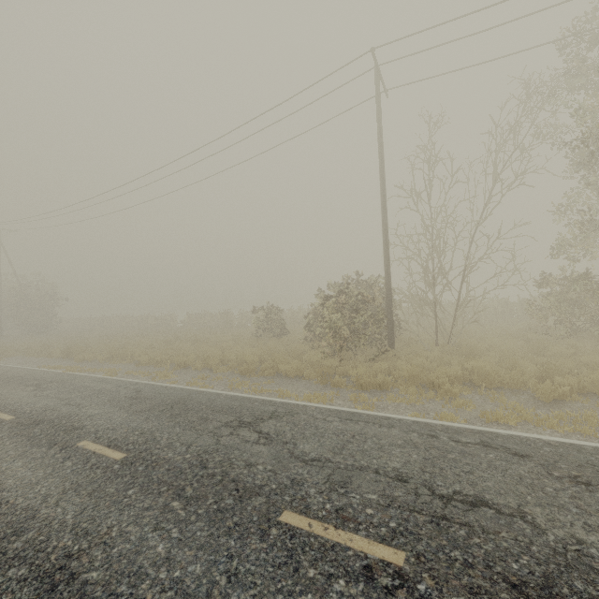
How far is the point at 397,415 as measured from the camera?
674 cm

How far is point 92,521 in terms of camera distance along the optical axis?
3973 millimetres

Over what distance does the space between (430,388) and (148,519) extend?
23.9 ft

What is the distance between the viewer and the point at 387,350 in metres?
11.3

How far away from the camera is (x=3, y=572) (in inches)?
131

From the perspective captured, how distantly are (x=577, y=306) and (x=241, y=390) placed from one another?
44.5 feet

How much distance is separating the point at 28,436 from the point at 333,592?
24.7ft

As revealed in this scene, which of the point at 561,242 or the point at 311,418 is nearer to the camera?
the point at 311,418

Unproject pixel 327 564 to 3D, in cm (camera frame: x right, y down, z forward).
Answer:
(28, 274, 309)

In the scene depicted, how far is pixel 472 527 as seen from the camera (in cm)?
342

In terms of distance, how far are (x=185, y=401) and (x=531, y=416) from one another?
27.8 ft

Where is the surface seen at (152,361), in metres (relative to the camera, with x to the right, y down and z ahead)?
(-7.15, 3.02, 14.53)

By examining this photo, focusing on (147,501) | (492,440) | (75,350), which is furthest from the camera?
(75,350)

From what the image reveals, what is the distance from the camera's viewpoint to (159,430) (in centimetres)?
654

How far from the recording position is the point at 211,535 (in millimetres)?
3580

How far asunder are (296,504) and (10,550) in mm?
3481

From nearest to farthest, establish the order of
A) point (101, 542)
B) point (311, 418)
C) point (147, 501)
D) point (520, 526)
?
1. point (520, 526)
2. point (101, 542)
3. point (147, 501)
4. point (311, 418)

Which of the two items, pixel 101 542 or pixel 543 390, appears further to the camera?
pixel 543 390

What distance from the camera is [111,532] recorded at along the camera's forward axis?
377 cm

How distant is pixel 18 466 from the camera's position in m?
5.51

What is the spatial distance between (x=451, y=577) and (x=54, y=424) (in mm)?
8684

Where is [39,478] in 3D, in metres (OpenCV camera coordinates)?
(-4.39, 3.03, 5.06)

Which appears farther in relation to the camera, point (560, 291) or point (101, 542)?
point (560, 291)
